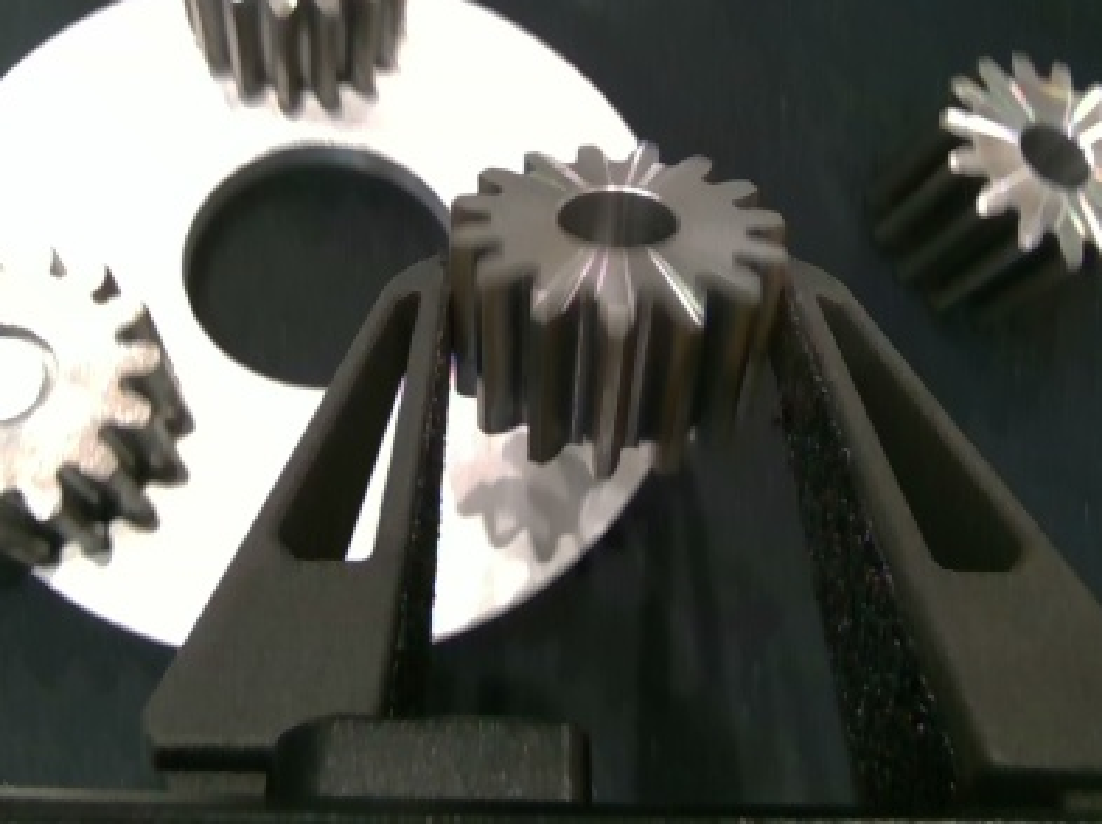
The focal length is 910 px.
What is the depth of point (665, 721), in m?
0.153
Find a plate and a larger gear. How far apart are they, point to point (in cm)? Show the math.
Plate: at (57, 124), depth ≈ 16.4 cm
Larger gear: at (1027, 172), depth ≈ 17.9 cm
Difference across the image ≈ 18.4 cm
Depth difference = 17.9 - 16.4 = 1.5 cm
Total distance = sqrt(difference across the image^2 + depth difference^2) = sqrt(18.4^2 + 1.5^2) = 18.5 cm
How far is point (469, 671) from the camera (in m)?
0.149
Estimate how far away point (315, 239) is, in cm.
17.2
